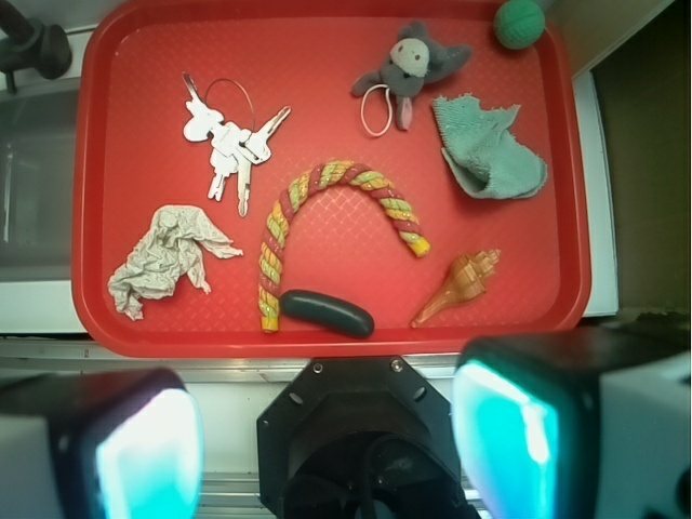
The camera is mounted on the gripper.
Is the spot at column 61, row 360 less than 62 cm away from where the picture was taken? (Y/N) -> Y
